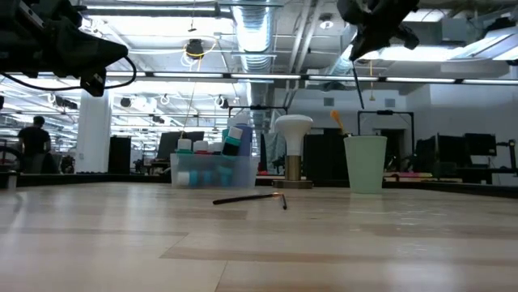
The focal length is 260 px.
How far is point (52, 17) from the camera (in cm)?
37.0
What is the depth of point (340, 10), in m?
0.474
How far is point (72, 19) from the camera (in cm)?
40.2
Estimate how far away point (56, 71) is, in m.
0.376
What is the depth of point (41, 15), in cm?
36.1
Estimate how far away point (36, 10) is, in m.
0.363
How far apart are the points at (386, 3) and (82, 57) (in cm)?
49.3
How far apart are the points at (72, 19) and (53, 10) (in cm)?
3.4
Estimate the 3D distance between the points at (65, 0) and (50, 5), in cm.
2.3
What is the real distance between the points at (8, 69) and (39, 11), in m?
0.091
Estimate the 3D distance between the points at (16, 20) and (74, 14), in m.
0.137
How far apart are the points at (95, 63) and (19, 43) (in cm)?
8.7
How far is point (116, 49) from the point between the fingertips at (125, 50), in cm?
1.2
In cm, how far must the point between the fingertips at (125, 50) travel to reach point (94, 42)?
3.8
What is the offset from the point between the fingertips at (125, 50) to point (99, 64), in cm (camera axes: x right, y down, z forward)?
-3.5, 2.0, -0.1
